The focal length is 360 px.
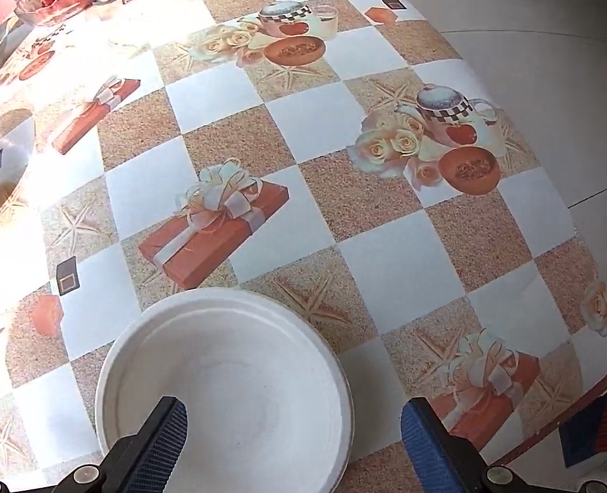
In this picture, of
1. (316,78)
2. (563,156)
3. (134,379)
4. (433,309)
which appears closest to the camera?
(134,379)

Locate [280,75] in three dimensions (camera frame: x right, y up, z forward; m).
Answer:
(-0.019, 0.154, 0.299)

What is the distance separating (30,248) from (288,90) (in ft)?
0.85

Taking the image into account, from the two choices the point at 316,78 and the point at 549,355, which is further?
the point at 316,78

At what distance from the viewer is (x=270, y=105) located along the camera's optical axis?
0.29m

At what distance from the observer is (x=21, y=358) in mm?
221

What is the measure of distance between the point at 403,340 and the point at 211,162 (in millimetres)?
191

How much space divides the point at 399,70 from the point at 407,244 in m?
0.17

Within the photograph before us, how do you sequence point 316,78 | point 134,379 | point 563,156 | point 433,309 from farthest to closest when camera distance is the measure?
point 563,156, point 316,78, point 433,309, point 134,379

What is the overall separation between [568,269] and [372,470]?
0.23 metres

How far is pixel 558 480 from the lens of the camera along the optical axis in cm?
65.1

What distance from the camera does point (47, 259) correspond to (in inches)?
9.70

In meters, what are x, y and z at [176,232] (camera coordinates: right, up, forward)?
(-0.092, 0.012, 0.253)

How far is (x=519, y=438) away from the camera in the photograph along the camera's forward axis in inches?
8.12

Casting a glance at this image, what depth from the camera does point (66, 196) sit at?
10.39 inches

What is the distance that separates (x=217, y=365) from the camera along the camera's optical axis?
222mm

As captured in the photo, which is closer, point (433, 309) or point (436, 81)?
point (433, 309)

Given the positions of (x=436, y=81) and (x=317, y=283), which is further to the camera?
(x=436, y=81)

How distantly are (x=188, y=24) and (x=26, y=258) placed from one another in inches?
11.16

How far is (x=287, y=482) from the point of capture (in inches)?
7.28

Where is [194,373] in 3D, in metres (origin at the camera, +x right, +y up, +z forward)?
(-0.071, -0.081, 0.218)

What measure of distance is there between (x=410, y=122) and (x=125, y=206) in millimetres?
239

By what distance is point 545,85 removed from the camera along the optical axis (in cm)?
103.1
